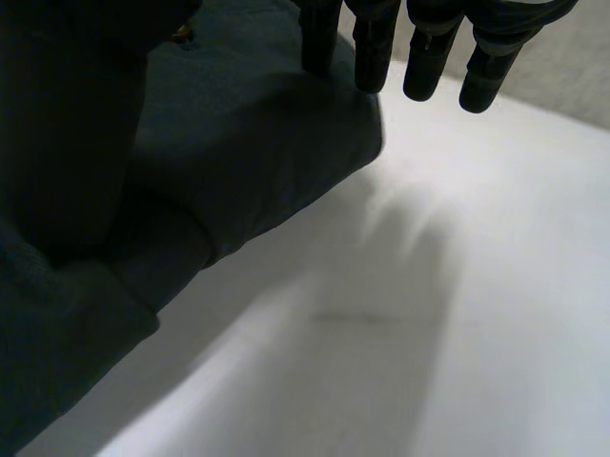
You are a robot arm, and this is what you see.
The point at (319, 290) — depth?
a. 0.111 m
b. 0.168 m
b
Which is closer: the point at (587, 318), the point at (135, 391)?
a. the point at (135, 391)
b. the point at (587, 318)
a
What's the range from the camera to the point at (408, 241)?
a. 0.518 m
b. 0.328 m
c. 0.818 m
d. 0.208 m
d
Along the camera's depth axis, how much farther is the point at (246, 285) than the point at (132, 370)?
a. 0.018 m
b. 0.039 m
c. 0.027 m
b
